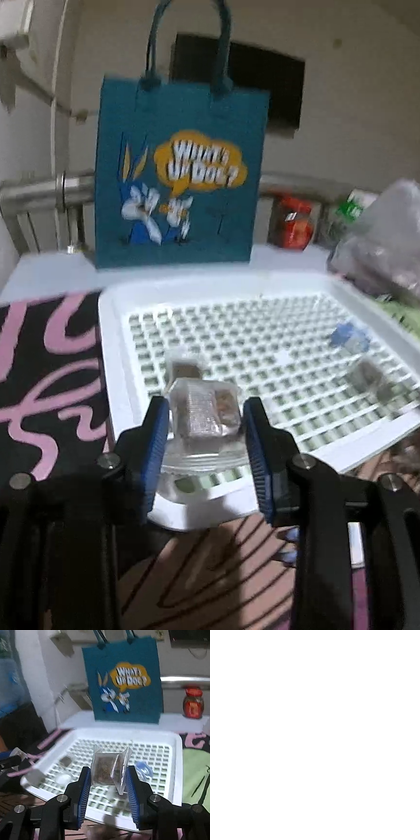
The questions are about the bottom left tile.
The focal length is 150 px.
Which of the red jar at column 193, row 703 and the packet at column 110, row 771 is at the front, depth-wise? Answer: the packet
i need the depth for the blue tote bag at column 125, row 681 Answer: 47.3 cm
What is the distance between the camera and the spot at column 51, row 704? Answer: 61.1 cm
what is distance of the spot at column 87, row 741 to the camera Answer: 42.5 cm
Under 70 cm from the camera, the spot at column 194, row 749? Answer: yes
